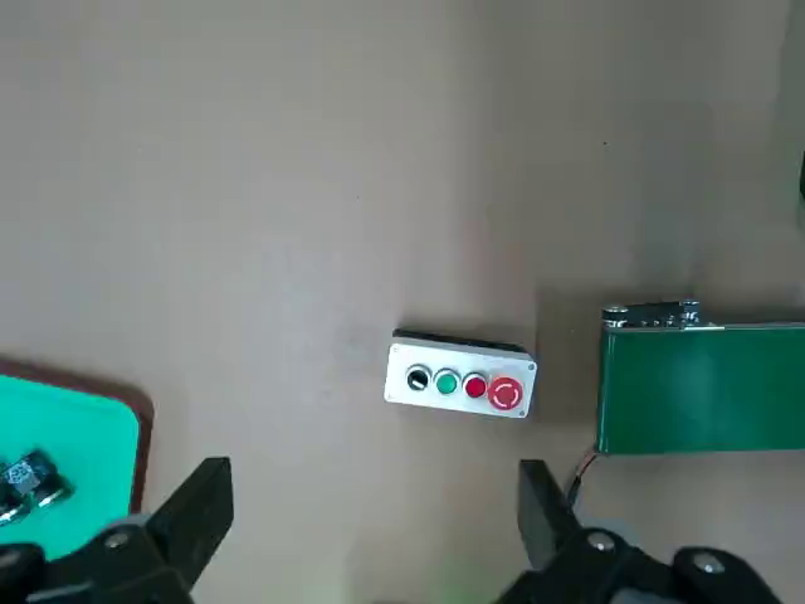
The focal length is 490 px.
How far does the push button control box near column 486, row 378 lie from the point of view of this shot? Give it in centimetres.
55.9 centimeters
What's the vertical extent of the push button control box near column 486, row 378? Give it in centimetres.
8.9 centimeters
